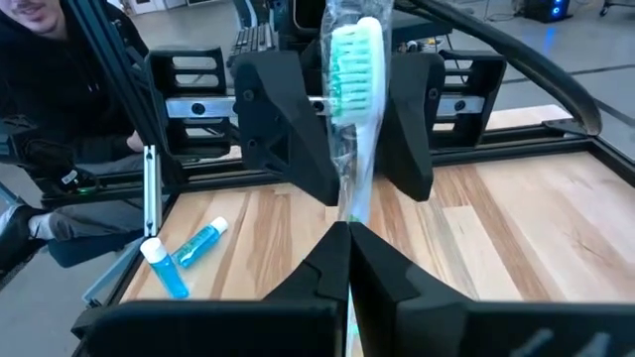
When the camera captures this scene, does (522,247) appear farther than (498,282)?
Yes

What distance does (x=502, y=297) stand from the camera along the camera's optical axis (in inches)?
13.95

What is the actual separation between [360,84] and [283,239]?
39.5 cm

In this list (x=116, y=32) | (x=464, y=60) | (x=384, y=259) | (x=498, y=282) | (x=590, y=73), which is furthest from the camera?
(x=590, y=73)

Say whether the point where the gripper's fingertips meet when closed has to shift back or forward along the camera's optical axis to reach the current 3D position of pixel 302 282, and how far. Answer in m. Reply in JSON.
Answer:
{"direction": "back", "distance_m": 0.045}

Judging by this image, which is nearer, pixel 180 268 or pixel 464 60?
pixel 464 60

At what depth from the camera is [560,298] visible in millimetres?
343

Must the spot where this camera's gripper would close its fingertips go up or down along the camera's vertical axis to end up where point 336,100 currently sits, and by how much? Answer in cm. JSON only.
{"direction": "up", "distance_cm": 4.4}

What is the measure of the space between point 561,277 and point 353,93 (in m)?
0.398

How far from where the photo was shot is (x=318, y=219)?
19.51 inches

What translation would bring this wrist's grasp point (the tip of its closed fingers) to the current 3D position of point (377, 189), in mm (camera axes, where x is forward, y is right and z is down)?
(424, 89, 0)

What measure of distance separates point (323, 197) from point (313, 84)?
81 millimetres

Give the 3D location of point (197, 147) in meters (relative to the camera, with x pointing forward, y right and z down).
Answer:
(0.183, -0.068, -0.018)

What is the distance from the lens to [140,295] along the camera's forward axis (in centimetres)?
42.5

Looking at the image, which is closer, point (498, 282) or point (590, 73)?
point (498, 282)

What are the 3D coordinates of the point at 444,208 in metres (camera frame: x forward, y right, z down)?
(0.476, 0.187, 0.044)

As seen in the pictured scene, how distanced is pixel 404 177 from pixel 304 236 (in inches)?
14.02

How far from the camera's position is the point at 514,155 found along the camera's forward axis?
54.4 centimetres

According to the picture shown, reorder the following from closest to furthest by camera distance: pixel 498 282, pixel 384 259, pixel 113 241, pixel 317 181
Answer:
pixel 384 259, pixel 317 181, pixel 498 282, pixel 113 241

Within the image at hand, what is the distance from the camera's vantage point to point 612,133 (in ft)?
6.416

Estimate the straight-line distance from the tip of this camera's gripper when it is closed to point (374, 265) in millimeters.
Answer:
36

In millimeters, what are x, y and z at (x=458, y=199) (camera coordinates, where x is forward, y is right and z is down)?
(487, 214, 32)

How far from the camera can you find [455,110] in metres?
0.185

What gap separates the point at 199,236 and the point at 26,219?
0.926m

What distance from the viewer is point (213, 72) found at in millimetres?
163

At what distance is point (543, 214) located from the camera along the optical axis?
44.0 centimetres

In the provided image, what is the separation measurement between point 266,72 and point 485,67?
123 millimetres
